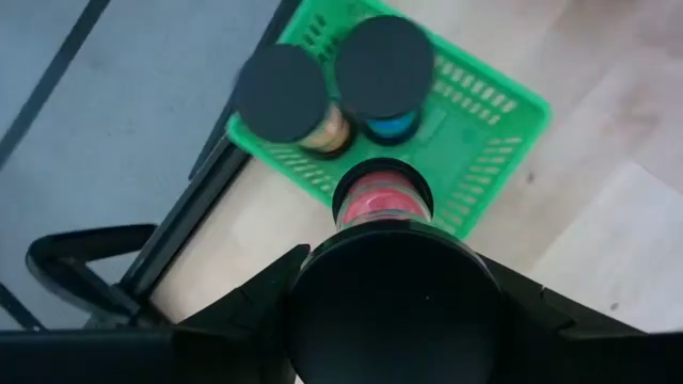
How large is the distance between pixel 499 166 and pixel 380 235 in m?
0.149

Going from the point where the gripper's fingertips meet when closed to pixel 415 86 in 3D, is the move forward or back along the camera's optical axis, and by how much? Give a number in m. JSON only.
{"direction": "forward", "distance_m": 0.037}

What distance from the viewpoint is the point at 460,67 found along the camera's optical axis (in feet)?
0.623

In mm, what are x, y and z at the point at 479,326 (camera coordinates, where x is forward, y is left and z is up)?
(67, -26, -25)

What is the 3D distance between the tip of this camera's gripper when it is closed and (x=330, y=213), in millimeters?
151

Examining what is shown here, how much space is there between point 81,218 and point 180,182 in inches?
16.59

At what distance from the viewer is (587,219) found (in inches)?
8.98

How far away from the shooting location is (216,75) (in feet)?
3.469

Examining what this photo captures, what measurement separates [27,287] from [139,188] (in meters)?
0.655

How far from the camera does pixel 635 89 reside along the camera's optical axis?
22.2 centimetres

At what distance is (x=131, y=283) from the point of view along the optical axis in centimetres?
26.3

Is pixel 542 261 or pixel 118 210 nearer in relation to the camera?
pixel 542 261

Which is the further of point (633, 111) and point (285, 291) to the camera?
point (633, 111)

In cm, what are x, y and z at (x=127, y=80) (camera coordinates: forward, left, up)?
(111.3, 70.4, 37.7)

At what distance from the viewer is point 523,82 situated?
234 mm

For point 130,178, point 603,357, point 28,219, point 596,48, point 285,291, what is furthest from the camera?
point 28,219

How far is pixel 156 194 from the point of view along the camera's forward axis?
1112 millimetres

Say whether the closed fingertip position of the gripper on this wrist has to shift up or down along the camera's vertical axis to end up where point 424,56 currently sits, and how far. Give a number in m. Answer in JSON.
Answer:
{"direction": "up", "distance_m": 0.078}

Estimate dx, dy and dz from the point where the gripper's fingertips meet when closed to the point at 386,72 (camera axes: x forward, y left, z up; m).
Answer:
(0.039, -0.008, 0.072)

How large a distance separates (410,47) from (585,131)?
0.513 ft

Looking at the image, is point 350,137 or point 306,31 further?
point 350,137

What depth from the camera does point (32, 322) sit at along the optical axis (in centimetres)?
126.2

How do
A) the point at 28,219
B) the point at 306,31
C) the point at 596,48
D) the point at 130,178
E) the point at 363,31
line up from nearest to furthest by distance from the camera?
the point at 363,31 → the point at 306,31 → the point at 596,48 → the point at 130,178 → the point at 28,219

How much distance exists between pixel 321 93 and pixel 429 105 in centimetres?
11.8

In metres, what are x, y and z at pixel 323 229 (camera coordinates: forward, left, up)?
(0.260, 0.015, -0.025)

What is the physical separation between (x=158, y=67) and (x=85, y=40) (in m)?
0.345

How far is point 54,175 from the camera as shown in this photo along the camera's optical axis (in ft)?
3.948
